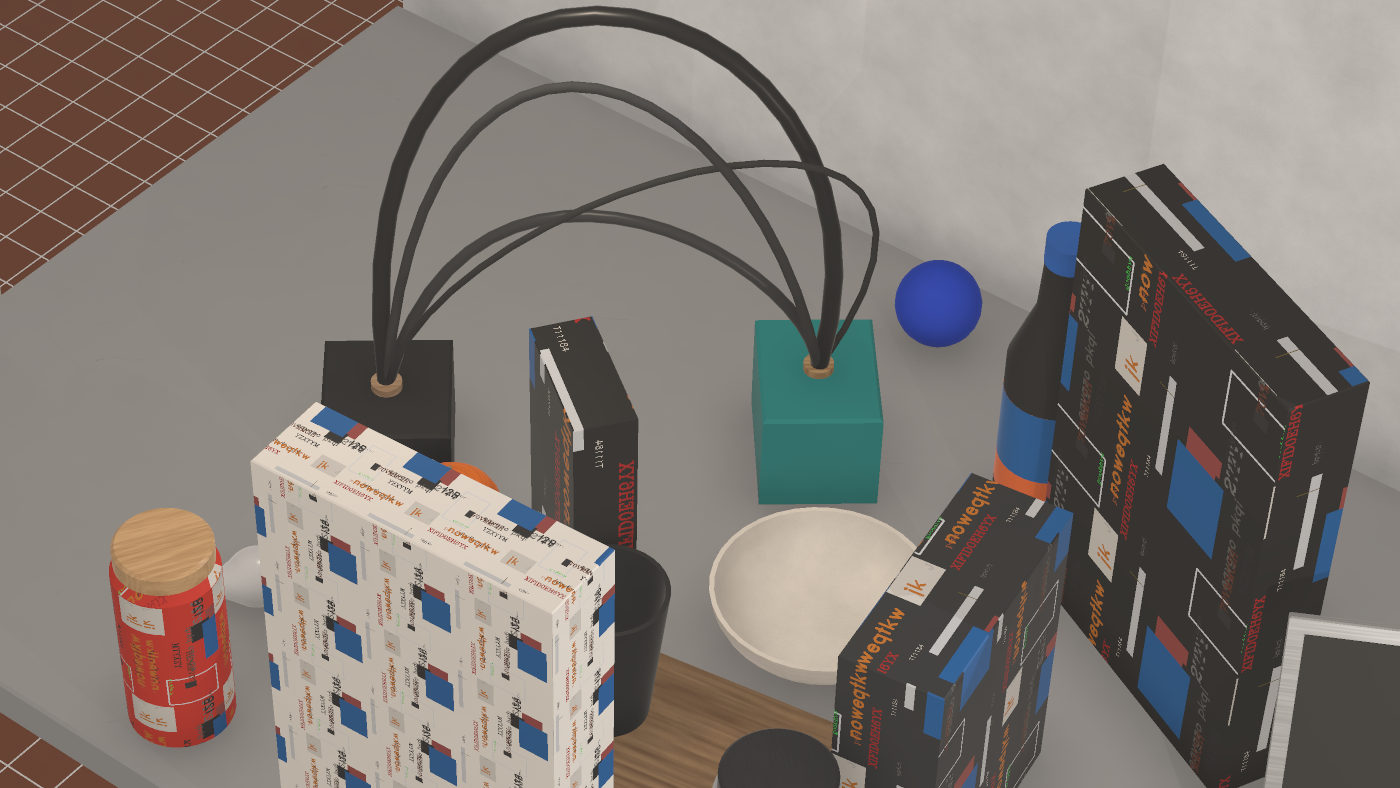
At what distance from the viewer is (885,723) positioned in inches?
70.25

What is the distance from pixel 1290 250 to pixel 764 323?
0.329 m

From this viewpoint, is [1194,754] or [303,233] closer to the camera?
[1194,754]

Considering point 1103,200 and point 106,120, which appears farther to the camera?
point 106,120

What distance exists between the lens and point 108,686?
200.7 centimetres

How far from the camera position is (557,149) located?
238.0cm

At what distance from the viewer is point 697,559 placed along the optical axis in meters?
2.093

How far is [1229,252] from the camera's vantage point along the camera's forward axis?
1844mm

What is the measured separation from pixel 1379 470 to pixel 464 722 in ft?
2.367

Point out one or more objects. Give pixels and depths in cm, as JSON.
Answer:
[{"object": "jar", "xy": [172, 627], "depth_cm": 189.8}, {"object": "bowl", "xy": [803, 587], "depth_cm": 207.2}]

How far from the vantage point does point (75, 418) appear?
2.172 m

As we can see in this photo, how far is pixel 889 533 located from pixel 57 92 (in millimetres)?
1779

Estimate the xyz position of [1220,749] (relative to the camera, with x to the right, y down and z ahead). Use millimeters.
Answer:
(294, 201, 1938)

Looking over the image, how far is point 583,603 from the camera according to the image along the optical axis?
65.13 inches

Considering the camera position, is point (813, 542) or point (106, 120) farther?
point (106, 120)

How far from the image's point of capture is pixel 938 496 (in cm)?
213.8

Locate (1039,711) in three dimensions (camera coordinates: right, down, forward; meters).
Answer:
(0.193, 0.180, 1.945)

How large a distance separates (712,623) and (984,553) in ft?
0.905
